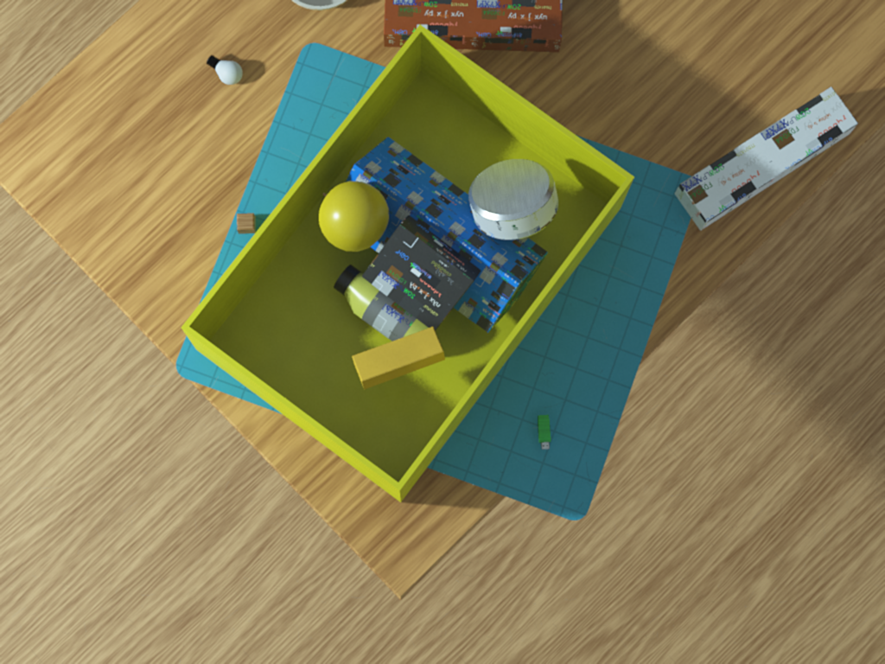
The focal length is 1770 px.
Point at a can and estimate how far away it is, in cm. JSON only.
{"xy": [513, 199], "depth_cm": 171.2}
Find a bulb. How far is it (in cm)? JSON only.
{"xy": [226, 70], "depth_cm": 183.1}
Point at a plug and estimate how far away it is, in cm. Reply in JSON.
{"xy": [544, 431], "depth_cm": 178.2}
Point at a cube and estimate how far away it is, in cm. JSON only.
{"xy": [245, 223], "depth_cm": 180.7}
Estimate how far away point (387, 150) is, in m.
1.770
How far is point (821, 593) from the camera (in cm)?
253.6
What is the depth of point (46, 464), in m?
2.555
